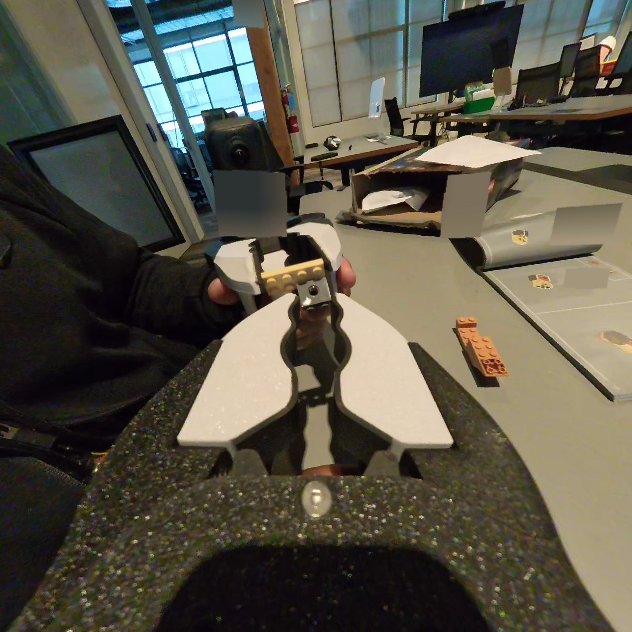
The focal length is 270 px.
ok so the orange-brown brick assembly @ (478,345) and the torn cardboard box @ (410,195), which one is further away from the camera in this shot
Answer in a sentence.
Seen from the camera, of the orange-brown brick assembly @ (478,345) and the torn cardboard box @ (410,195) the further one is the torn cardboard box.
Depth to the open instruction booklet @ (564,307), please. Roughly is fine. Answer in a sentence.
By my estimate, the open instruction booklet @ (564,307) is 26 cm from the camera.
How far does the camera sit from the tan plate @ (292,276)? Roughly is fine. Answer in a sentence.
The distance between the camera and the tan plate @ (292,276) comes out to 14 cm.
Who's closer to the camera, the grey table @ (410,307) or the small grey brick @ (313,294)? Answer in a sentence.
Comparing how far the grey table @ (410,307) and the small grey brick @ (313,294) are from the camera, the nearer is the small grey brick.
Please report how much more distance separates the camera from the point at (12,58) than from the point at (89,574). Roughly is fine. Answer in a sentence.
The point at (12,58) is farther from the camera than the point at (89,574) by 154 cm.
what is distance of the point at (282,274) to the camera
Roughly is fine. Answer in a sentence.
The distance from the camera to the point at (282,274) is 13 cm.
What distance is the point at (398,145) from the camera at? Roughly is fine. Answer in a sentence.
The point at (398,145) appears at a camera distance of 171 cm.
